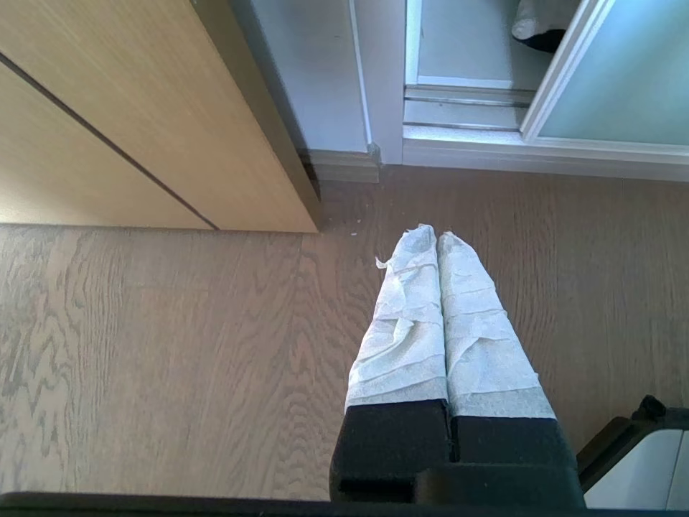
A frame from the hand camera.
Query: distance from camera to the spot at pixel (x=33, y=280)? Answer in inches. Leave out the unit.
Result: 30.6
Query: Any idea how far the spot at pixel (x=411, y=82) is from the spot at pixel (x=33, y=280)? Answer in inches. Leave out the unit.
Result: 26.3
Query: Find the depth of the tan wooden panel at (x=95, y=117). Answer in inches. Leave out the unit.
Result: 16.7
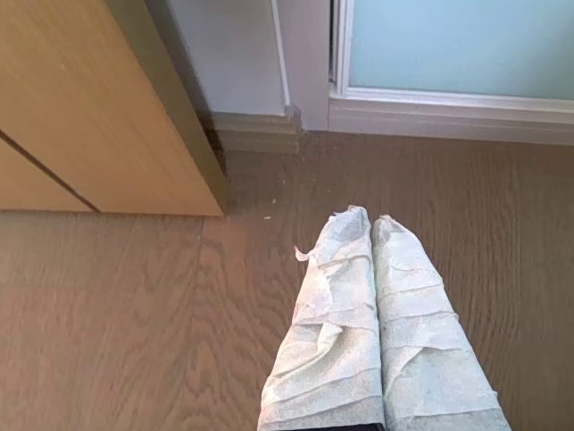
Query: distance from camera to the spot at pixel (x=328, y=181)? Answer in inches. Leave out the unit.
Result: 30.0
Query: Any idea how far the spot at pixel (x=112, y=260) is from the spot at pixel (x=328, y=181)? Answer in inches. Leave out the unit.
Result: 11.5
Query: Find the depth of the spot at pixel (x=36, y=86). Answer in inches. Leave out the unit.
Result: 16.8
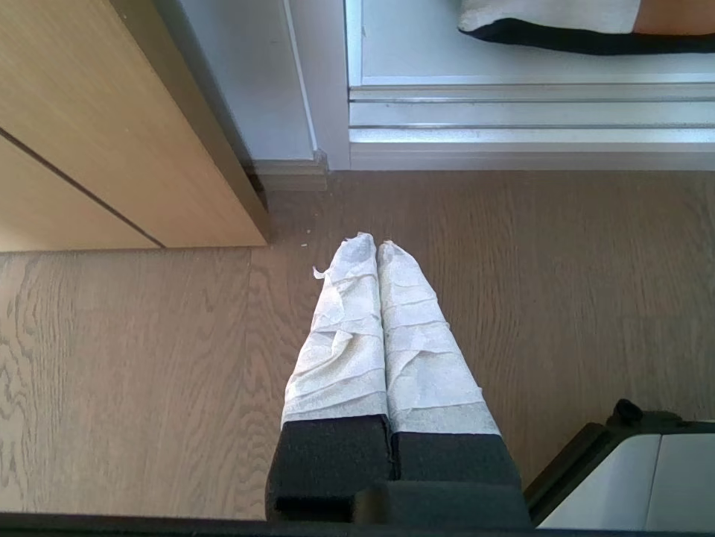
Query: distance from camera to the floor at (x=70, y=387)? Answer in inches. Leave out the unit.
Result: 27.1
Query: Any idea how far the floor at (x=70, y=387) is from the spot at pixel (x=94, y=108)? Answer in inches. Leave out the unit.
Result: 19.9
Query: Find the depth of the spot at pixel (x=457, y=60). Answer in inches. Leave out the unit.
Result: 28.9
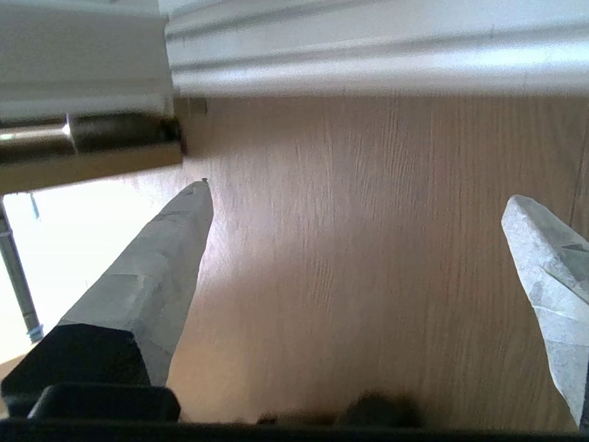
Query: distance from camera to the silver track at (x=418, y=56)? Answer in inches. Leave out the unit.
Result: 12.4
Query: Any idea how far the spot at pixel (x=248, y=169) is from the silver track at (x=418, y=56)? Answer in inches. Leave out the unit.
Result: 14.8
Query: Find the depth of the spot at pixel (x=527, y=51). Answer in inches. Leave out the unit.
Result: 10.1
